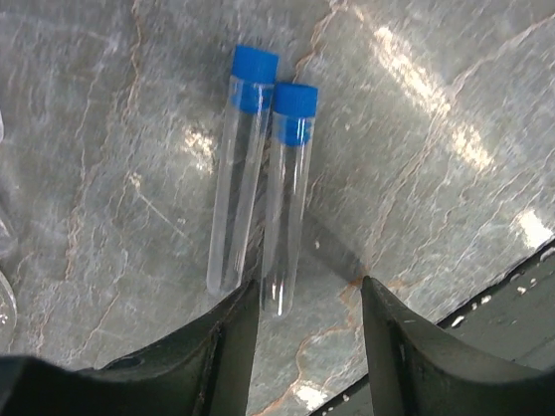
- In this view, is the blue cap at pixel (x=254, y=65) located to the right of the fingertips?
= no
- Looking at this image, would you say the blue-capped tube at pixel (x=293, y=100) sits more than 0.028 m from the gripper's fingertips in a direct line?
= yes
- Is a 0.014 m forward movement of the gripper going to overshoot the blue cap at pixel (x=254, y=65) with the fingertips?
= no
